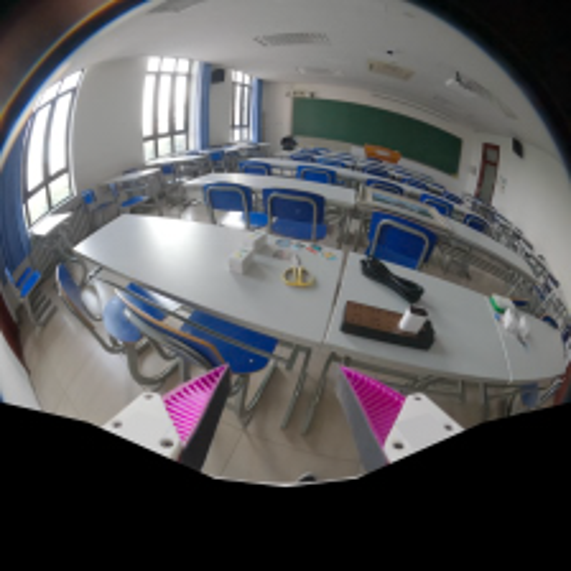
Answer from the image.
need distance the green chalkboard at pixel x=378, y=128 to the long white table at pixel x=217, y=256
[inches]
about 267.0 inches
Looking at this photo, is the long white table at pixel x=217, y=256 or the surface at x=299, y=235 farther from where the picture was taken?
the surface at x=299, y=235
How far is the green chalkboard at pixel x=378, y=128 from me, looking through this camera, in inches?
about 191.9 inches
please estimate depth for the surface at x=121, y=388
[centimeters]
about 95.5 centimeters
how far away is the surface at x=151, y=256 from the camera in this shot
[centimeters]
about 66.6 centimeters
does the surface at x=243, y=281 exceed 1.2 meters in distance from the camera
no
